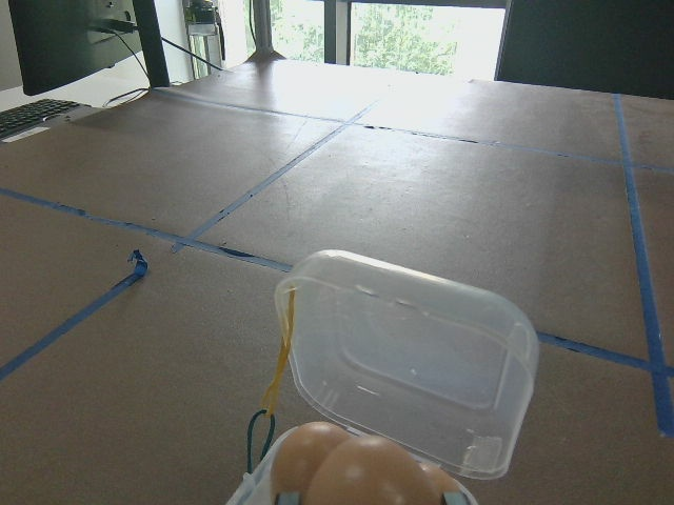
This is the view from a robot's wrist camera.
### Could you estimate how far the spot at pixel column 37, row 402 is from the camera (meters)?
0.301 meters

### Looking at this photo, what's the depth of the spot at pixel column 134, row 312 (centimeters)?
37.7 centimeters

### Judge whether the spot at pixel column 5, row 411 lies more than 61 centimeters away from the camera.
no

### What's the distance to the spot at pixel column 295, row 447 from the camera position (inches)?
8.1 inches

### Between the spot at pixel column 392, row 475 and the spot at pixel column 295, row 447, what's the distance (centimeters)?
7.2 centimeters

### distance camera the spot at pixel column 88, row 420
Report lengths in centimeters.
29.1 centimeters

